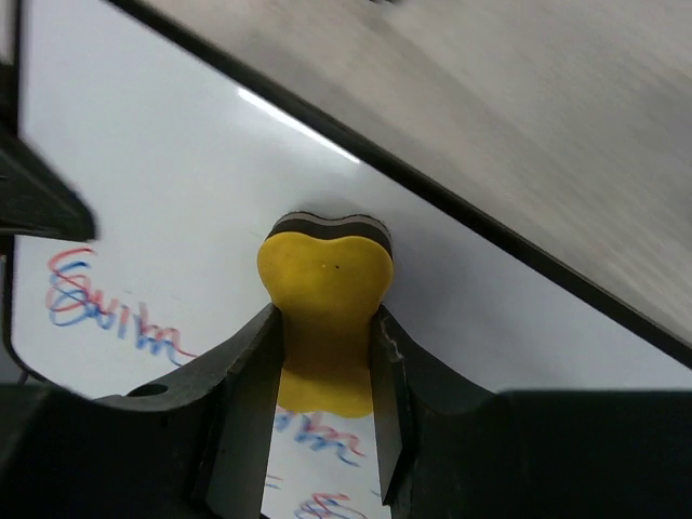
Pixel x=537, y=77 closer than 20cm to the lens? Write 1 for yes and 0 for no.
1
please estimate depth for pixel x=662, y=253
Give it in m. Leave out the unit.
0.140
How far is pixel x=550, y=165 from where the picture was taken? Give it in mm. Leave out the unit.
152
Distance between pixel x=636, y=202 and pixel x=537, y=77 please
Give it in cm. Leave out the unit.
5.4
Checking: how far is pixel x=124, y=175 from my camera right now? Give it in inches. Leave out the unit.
6.5
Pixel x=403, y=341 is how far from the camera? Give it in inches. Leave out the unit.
4.2
